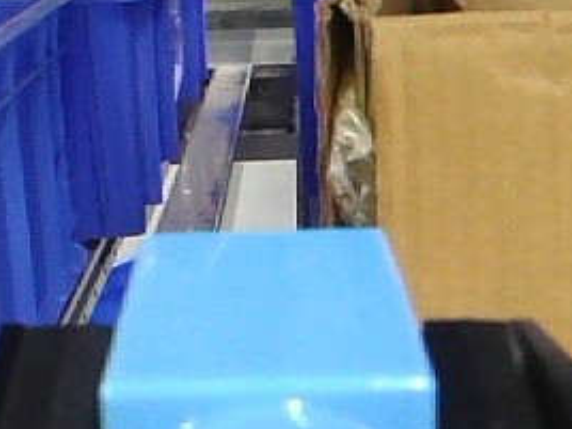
estimated 3D distance, point 553,103 to point 549,99: 0.2 centimeters.
estimated 3D distance, point 122,376 to point 280,310: 1.7 centimeters.
estimated 3D distance, point 22,361 to point 370,274: 3.5 centimeters.
